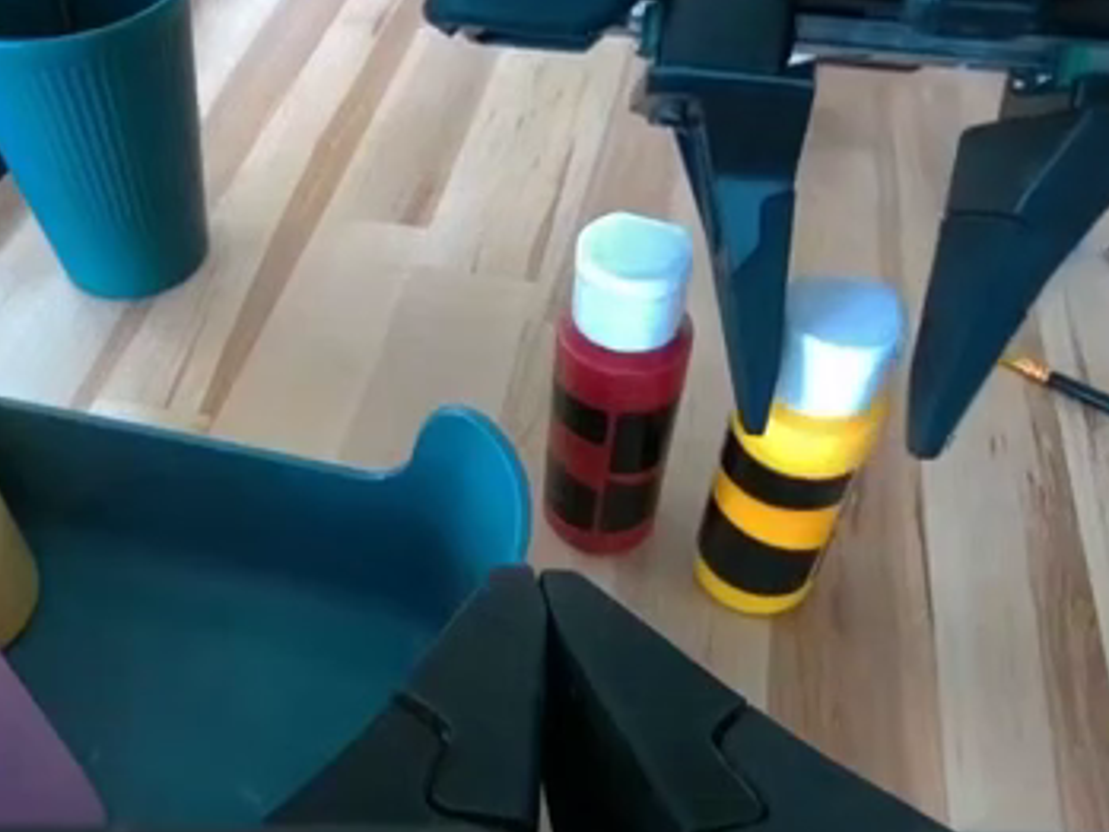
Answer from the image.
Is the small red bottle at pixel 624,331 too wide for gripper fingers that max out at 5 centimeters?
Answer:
nope
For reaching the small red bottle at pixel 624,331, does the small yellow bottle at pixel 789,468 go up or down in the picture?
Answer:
up
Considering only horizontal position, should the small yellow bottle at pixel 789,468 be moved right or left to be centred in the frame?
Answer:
left
